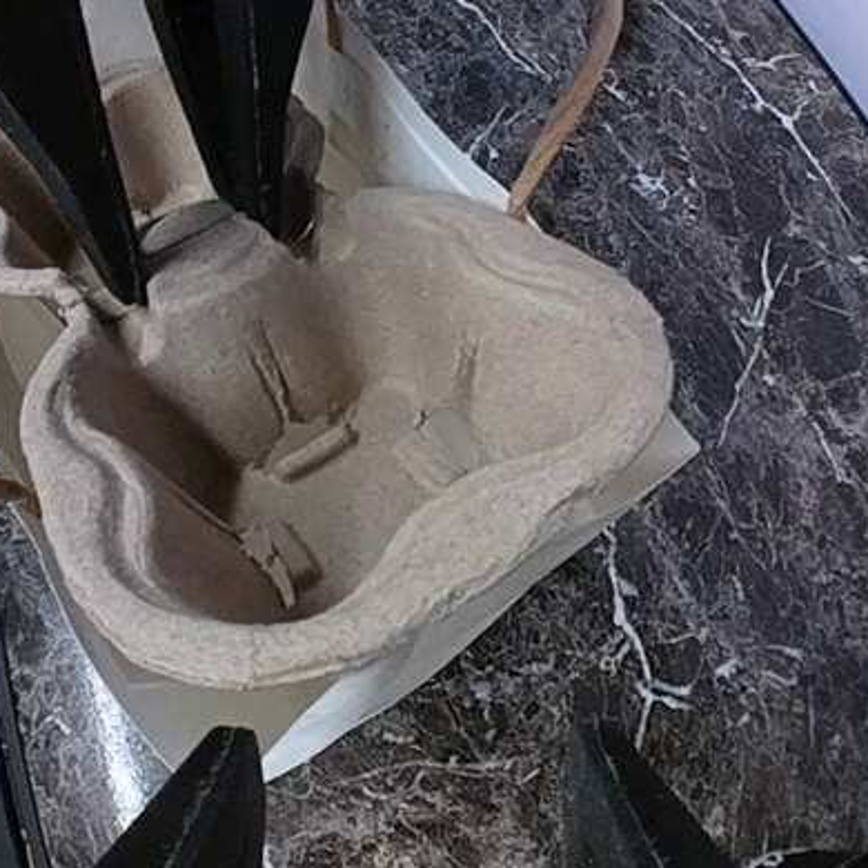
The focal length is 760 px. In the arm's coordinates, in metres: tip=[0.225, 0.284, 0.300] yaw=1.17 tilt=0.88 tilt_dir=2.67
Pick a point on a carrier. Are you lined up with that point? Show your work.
Carrier: pixel (366, 441)
Going straight down, the gripper lands at: (365, 722)
Gap right in the picture ≈ -0.006 m
Gap up in the picture ≈ 0.065 m
Picture right, in the arm's axes = (cos(yaw), sin(yaw)) = (cos(1.17), sin(1.17)) = (0.390, 0.921)
Picture up, in the arm's axes = (-sin(yaw), cos(yaw)) = (-0.921, 0.390)
Move = gap right · picture right + gap up · picture up = -0.006 · (0.390, 0.921) + 0.065 · (-0.921, 0.390) = (-0.062, 0.020) m
Goal = tip + move = (0.225, 0.284) + (-0.062, 0.020) = (0.163, 0.304) m
Distance to move = √((-0.062)² + 0.020²) = 0.065 m
Lined up (within 0.02 m)? 0.065 ≥ 0.02, so no
